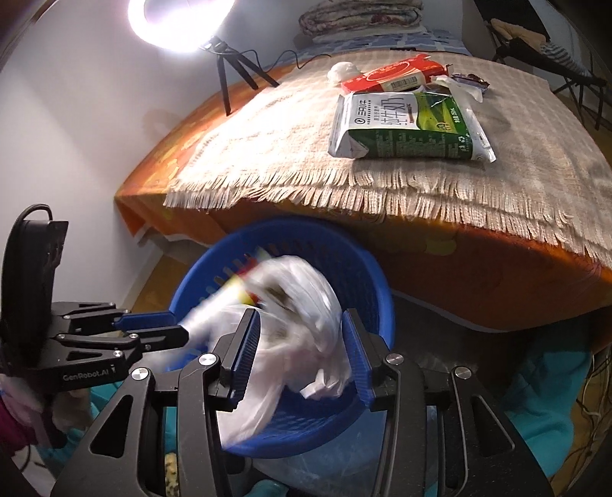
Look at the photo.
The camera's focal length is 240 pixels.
Is the separation between the point at (423, 226) and the camera under 35 cm?
Yes.
Please estimate how far the blue perforated basket at (378, 290) lies from the white paper ball at (344, 70).
34.3 cm.
Estimate depth: the green-and-white milk carton at (405, 126).
15.9 cm.
Estimate the distance from the camera to the blue perforated basket at (378, 290).
17.8 cm.
distance from camera to the point at (380, 71)?
23.6 cm.
